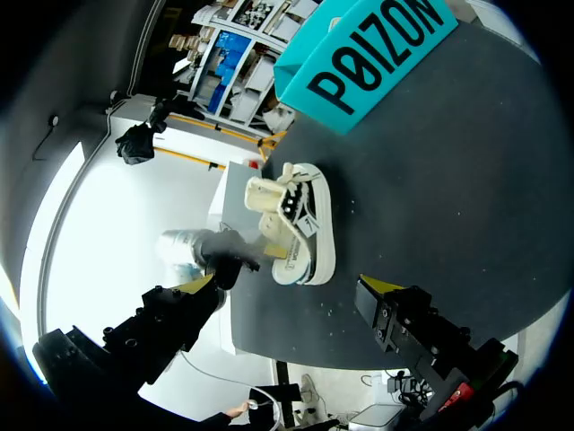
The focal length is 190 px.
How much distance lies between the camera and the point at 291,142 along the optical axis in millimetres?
576

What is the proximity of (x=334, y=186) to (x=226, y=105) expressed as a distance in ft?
8.193

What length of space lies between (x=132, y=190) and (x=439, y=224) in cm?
229.5

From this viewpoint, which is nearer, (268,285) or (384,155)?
(384,155)

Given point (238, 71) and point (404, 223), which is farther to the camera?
point (238, 71)

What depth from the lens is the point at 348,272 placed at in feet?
0.912

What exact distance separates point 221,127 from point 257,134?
20.02 inches

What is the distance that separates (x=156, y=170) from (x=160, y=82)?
2.151m

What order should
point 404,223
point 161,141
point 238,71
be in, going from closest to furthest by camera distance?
point 404,223
point 238,71
point 161,141

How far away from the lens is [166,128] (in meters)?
1.809

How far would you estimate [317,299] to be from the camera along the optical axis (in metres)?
0.320

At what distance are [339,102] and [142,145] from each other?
5.230ft

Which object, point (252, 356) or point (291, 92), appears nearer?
point (291, 92)

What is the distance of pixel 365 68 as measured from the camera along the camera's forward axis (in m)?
0.226

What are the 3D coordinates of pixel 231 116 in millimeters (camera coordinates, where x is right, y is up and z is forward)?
(-701, 1229, 2124)

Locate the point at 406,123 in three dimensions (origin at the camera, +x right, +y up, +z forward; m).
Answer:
(0.186, 0.139, 0.227)

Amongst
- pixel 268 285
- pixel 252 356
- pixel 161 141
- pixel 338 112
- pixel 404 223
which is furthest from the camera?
pixel 161 141

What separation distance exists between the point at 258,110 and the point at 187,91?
116.7 centimetres

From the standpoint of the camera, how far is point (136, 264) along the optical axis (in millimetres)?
1255

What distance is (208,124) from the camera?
74.22 inches

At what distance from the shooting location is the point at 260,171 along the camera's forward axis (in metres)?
0.761

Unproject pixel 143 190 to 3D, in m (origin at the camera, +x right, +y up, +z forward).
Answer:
(-1.537, 0.236, 1.606)

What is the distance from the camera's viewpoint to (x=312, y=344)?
0.295 m
